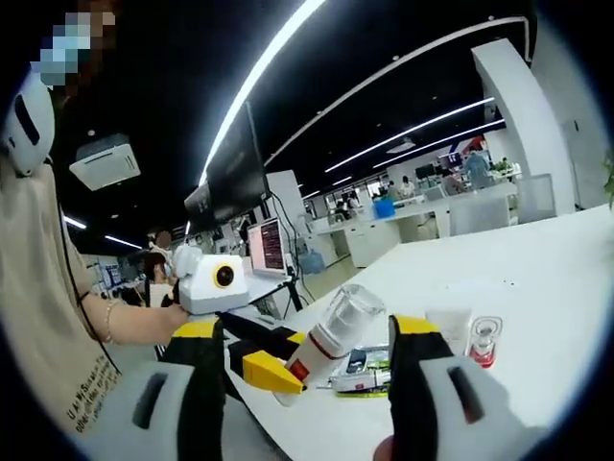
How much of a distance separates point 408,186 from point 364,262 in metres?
2.84

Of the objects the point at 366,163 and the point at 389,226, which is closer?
the point at 389,226

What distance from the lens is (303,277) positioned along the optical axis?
3786 mm

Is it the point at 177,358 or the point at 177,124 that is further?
the point at 177,124

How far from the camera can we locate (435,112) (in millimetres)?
3097

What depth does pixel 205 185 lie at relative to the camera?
1.41 meters

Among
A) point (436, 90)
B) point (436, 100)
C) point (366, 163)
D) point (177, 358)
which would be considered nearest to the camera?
point (177, 358)

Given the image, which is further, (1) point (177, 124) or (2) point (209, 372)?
(1) point (177, 124)

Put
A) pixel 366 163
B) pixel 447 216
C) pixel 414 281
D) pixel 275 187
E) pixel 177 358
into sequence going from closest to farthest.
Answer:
pixel 177 358
pixel 414 281
pixel 447 216
pixel 275 187
pixel 366 163

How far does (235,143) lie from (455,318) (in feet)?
2.62

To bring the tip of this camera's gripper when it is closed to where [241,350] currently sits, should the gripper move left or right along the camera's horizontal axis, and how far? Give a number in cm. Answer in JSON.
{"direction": "left", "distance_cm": 6.1}

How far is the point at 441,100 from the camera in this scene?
259.1 cm

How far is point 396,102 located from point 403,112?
0.51m

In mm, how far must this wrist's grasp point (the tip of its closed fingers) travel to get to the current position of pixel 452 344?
177

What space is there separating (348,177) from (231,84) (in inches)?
169.15

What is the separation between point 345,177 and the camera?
5492mm

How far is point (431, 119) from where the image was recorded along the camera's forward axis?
3364mm

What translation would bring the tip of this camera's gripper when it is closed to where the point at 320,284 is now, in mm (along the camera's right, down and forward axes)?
(235, 807, 2971)

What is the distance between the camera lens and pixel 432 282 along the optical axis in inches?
22.39

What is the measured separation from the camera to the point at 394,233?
2731 millimetres

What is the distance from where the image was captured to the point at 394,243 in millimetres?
2694

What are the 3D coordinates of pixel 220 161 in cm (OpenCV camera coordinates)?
(-39.1, -31.3, 83.6)

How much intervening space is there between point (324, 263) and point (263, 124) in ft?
8.94

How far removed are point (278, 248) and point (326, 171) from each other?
16.367 feet

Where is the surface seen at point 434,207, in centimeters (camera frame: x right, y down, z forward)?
(162.7, -27.8, 217.3)

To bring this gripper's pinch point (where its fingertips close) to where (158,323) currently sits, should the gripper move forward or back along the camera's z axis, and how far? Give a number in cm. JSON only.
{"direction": "forward", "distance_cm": 6.5}

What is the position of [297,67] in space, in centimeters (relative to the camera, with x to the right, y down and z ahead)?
(-8.5, -187.4, 178.2)
